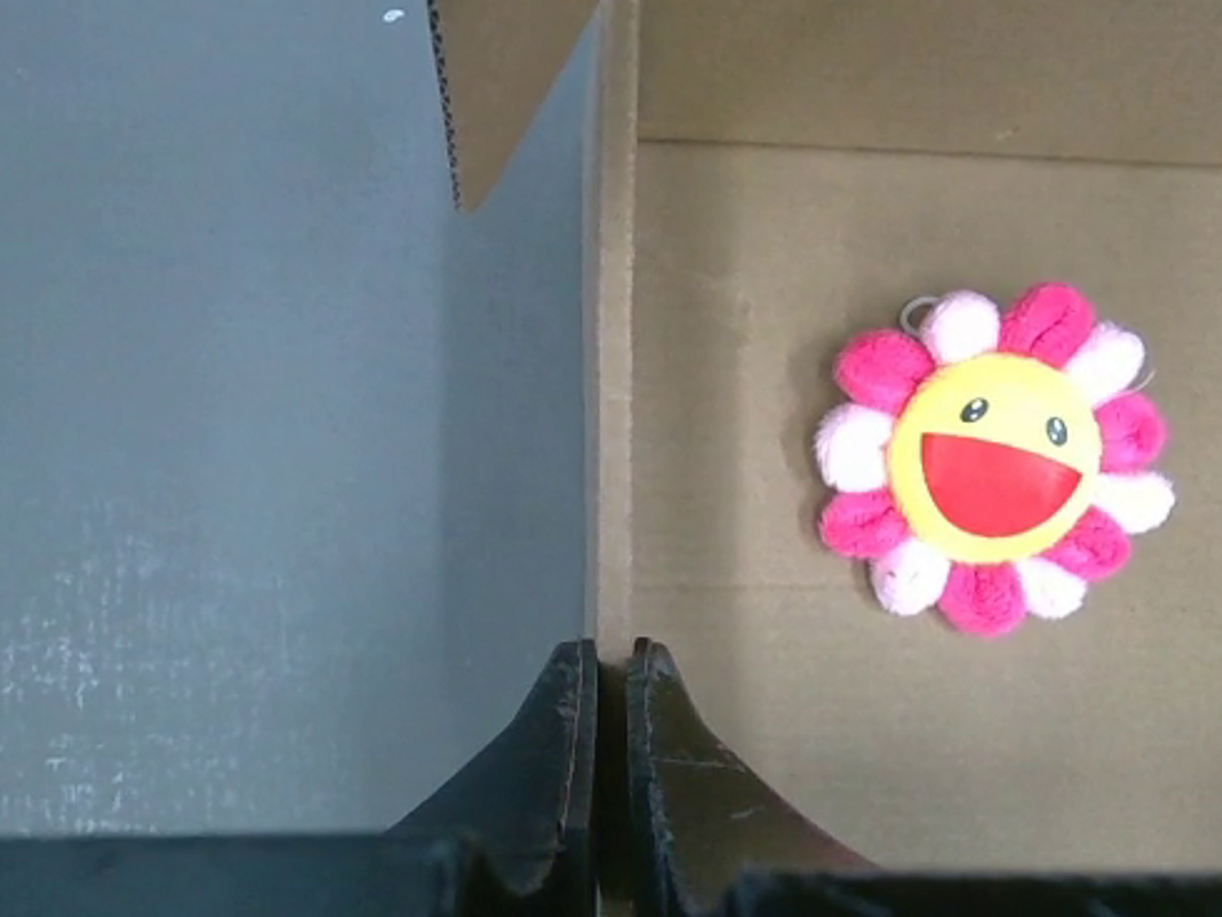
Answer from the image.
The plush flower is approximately 0.066 m in width.
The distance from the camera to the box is 0.194 m.
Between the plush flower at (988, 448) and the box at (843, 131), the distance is 0.070 m.
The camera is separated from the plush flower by 0.182 m.
